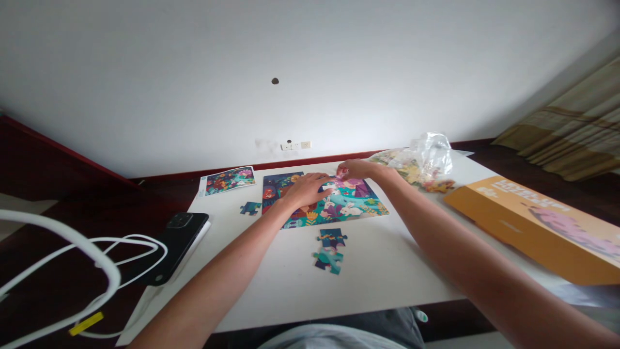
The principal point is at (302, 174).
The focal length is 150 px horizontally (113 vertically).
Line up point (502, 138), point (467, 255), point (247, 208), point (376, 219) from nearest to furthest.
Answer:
point (467, 255) < point (376, 219) < point (247, 208) < point (502, 138)

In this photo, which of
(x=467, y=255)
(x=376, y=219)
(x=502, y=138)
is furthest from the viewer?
(x=502, y=138)

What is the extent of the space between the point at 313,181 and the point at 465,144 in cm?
195.3

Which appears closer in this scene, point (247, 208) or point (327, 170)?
point (247, 208)

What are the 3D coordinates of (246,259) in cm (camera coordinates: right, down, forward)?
(-9.6, 19.6, 25.9)

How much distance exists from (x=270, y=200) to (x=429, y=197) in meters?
0.422

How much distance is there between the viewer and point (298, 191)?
37.9 cm

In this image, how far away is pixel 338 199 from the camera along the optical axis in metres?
0.404

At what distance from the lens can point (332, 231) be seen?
0.337 m

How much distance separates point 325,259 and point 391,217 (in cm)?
19.5

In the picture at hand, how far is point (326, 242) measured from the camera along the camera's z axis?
31.9cm

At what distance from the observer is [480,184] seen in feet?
1.110

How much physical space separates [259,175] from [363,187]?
0.334 meters

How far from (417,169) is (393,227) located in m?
0.206

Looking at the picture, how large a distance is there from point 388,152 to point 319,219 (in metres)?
0.384

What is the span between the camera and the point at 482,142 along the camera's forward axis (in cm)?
151.9

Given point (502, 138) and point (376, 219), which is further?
point (502, 138)

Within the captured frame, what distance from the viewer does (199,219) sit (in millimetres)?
352

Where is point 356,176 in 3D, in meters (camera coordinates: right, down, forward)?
(0.135, 0.008, 0.372)

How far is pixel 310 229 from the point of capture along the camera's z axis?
0.345m

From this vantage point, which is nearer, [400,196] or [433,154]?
[400,196]

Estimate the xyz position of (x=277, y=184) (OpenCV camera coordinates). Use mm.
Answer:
(-77, 43, 470)

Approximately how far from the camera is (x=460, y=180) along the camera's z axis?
0.402m
